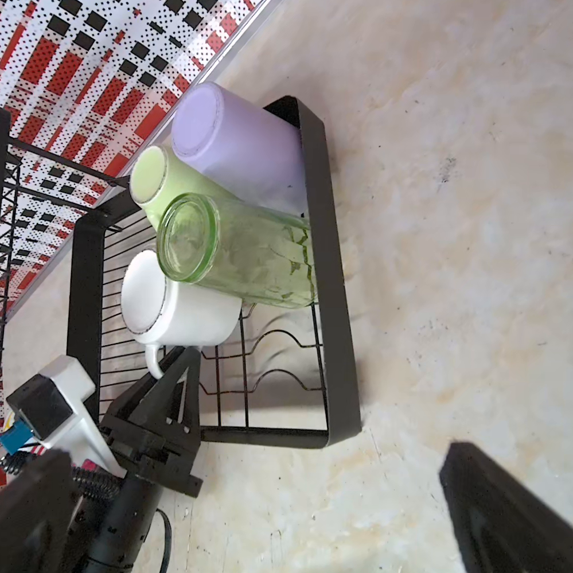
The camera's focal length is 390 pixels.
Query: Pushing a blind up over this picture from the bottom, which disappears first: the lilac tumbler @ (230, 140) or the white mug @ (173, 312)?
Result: The white mug.
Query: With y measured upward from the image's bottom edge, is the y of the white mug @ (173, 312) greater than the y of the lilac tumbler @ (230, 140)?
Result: No.
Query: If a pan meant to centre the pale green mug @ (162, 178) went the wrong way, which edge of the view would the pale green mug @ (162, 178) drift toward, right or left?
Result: Left.
